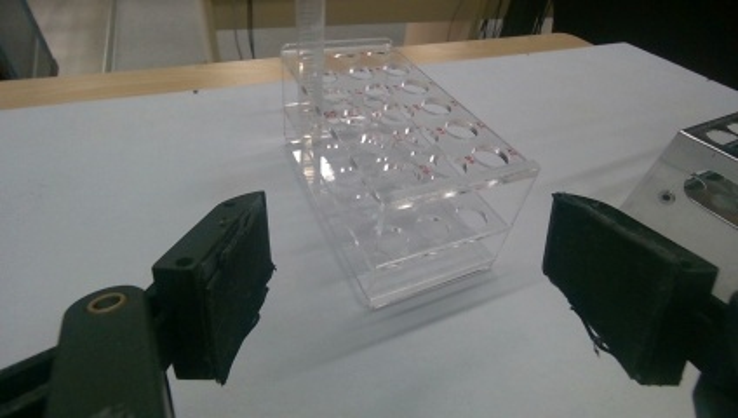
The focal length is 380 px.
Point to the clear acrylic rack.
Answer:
(409, 164)

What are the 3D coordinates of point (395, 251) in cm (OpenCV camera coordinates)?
(1.3, 2.1, 18.3)

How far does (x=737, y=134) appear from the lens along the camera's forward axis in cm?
20.9

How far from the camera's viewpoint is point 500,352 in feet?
0.59

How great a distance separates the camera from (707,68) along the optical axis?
941 millimetres

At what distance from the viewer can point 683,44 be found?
0.98 metres

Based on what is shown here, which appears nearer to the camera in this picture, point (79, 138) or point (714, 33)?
point (79, 138)

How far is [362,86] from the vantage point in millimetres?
219

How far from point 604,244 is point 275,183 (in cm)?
20.9

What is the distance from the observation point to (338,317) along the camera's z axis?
185 mm

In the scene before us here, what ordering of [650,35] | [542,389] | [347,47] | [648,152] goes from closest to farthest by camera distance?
[542,389] < [347,47] < [648,152] < [650,35]

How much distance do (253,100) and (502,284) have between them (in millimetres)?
256

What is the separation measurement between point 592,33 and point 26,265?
150.6 cm

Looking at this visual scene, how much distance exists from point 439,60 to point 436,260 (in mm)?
360

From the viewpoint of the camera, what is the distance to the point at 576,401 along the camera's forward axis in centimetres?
16.6

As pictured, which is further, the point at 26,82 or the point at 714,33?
the point at 714,33

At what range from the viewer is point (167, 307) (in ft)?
0.21

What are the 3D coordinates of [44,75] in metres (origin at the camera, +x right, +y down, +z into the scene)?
(-1.201, -0.493, 1.391)
